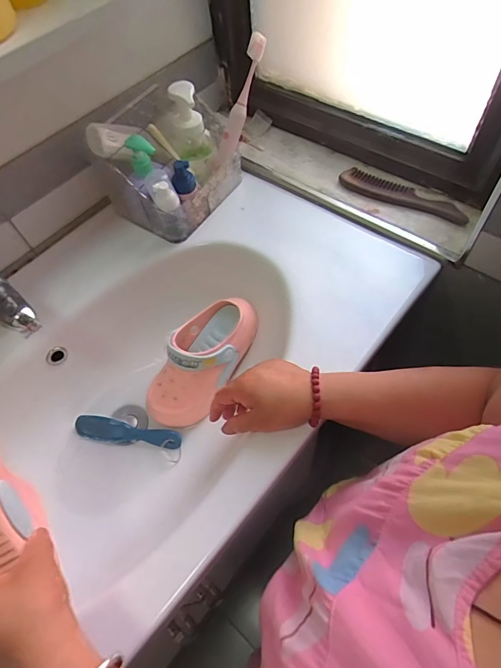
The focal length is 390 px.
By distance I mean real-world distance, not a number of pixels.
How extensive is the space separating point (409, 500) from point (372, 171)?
519 mm

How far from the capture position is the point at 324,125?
2.111 feet

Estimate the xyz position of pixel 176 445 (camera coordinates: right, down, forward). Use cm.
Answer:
(-10.8, 16.3, 58.0)

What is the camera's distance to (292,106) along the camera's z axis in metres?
0.66

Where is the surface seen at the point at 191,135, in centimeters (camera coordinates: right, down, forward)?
(-9.0, -30.0, 59.7)

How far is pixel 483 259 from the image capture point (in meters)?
0.49

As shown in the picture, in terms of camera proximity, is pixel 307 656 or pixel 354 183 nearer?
pixel 307 656

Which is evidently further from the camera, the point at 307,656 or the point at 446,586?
the point at 307,656

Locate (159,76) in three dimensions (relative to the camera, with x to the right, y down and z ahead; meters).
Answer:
(-0.146, -0.412, 0.633)

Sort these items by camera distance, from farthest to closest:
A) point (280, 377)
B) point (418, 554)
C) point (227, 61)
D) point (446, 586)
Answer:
point (227, 61)
point (280, 377)
point (418, 554)
point (446, 586)

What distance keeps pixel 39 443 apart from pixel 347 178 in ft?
2.03

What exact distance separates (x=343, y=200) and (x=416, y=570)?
50.0 centimetres

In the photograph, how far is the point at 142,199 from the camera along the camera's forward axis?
0.55 m

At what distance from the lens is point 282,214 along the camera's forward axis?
0.62m

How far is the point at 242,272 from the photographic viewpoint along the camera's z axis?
1.969 feet

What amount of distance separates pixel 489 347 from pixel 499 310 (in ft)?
0.16

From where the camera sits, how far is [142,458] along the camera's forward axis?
0.57 m

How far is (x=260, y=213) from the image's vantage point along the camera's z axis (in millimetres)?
622

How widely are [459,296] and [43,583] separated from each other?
0.55 meters

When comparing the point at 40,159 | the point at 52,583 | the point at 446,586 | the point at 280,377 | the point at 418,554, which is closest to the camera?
the point at 446,586

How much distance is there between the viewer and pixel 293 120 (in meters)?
0.68

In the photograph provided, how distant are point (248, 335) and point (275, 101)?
0.42 metres
